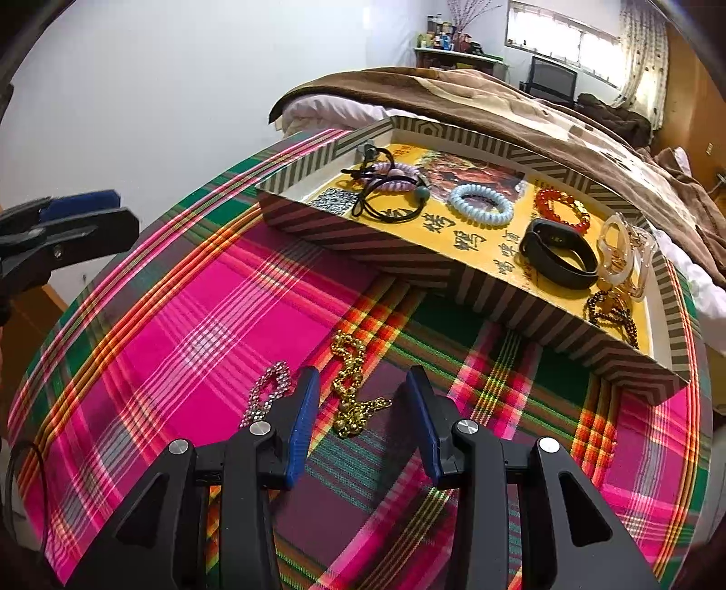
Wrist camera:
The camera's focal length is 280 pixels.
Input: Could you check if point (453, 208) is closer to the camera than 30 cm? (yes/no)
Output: yes
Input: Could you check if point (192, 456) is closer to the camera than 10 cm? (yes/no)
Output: yes
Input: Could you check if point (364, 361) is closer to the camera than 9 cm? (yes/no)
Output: no
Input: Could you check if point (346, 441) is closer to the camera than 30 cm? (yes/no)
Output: yes
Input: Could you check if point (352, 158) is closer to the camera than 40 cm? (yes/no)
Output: yes
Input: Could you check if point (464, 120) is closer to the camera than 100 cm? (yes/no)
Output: yes
